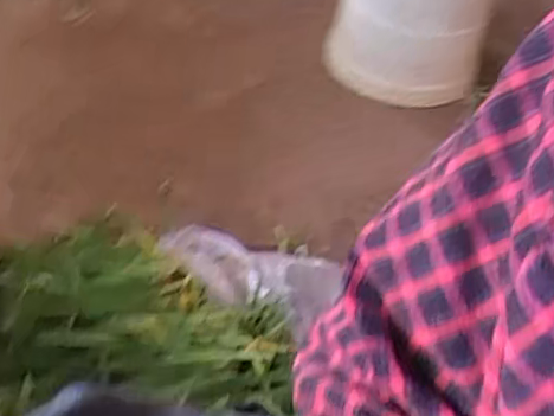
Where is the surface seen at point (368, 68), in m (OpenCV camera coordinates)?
(0.147, -0.225, 1.131)

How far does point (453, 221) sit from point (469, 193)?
1.2 cm

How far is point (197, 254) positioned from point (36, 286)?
19.9 cm

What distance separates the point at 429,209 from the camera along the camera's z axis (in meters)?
0.283

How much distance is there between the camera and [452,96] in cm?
123.1

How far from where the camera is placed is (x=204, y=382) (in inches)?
29.45

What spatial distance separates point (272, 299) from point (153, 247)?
0.158 metres

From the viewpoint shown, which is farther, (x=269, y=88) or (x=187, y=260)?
(x=269, y=88)

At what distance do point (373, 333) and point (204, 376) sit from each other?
0.465m

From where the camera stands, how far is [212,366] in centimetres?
76.1

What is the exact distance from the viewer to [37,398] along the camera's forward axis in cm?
68.8

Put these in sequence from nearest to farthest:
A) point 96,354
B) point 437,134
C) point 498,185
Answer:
point 498,185
point 96,354
point 437,134

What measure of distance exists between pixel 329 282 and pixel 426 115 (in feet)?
1.530

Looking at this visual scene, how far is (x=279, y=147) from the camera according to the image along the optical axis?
1.089m

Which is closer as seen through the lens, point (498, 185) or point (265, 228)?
point (498, 185)

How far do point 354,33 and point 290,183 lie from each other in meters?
0.250

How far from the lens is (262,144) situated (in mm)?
1076

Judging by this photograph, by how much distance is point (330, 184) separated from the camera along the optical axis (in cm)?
112.7

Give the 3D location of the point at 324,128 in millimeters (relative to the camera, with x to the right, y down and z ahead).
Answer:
(76, -127, 1127)

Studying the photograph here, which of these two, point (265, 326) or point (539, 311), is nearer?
point (539, 311)

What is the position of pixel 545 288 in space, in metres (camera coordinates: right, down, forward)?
(0.083, 0.025, 0.224)

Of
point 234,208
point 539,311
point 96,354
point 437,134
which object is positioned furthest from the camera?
point 437,134

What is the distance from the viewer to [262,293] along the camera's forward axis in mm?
861
